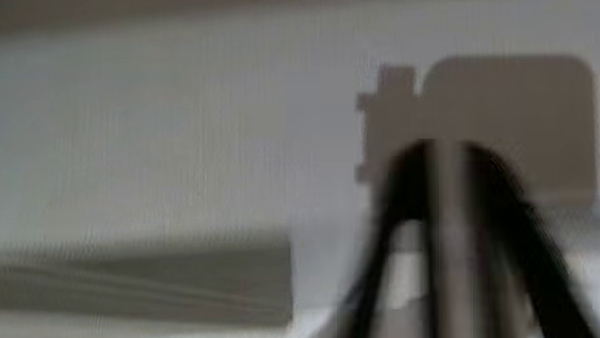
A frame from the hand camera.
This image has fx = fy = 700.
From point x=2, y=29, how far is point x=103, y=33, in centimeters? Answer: 3.9 cm.
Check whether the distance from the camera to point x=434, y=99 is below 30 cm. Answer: Yes.
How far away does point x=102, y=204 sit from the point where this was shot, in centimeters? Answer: 24.1 cm.
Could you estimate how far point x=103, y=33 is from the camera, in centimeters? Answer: 25.7 cm.
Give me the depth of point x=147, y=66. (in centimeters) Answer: 25.0 cm.
